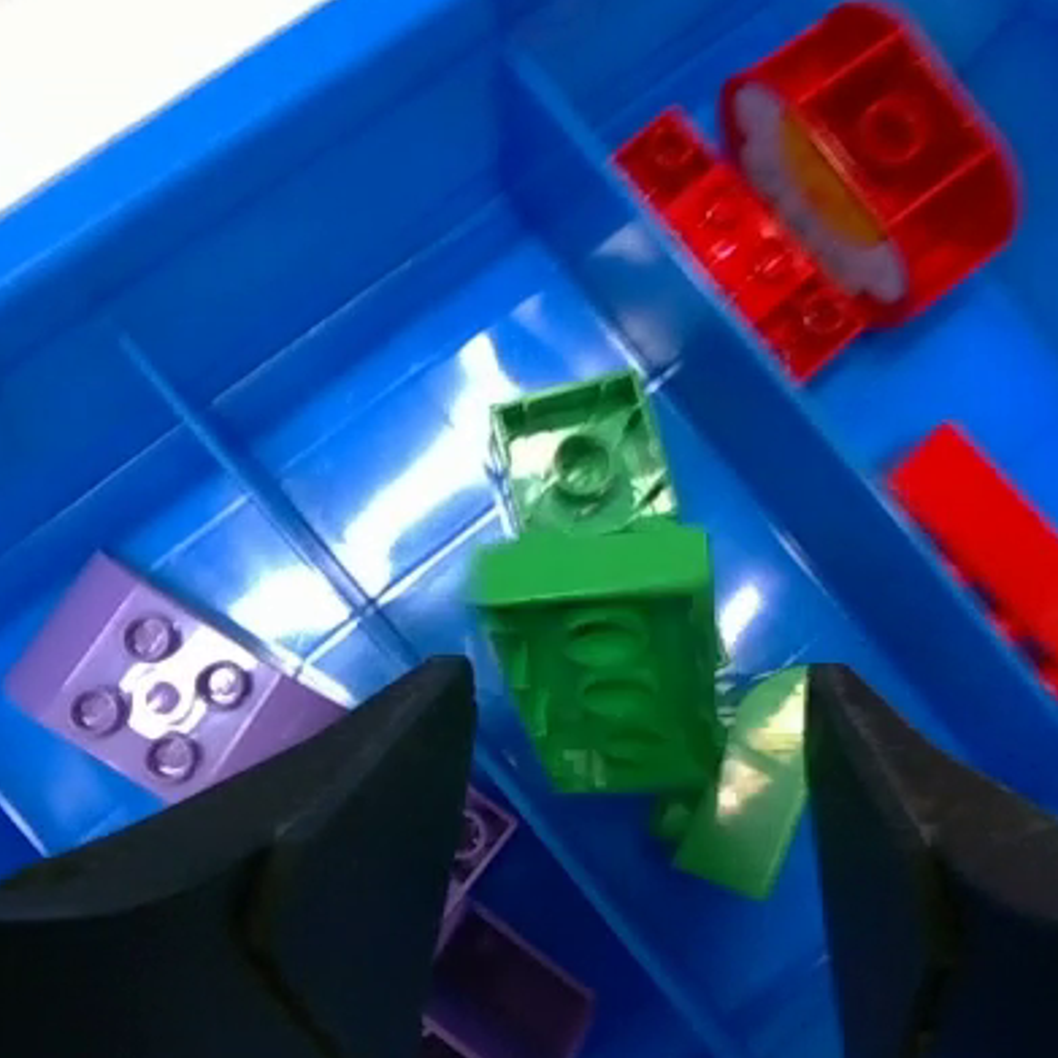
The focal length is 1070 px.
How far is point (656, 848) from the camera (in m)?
0.23
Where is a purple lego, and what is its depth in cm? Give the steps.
Location: (125, 675)
Opposite edges: (125, 773), (217, 629)
Apparent size = sqrt((217 - 125)**2 + (773 - 629)**2) = 171 px
True size ~ 3.1 cm
Depth = focal length * true size / apparent size = 1070 * 3.1 / 171 = 19.4 cm
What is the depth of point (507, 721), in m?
0.23
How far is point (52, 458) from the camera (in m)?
0.19
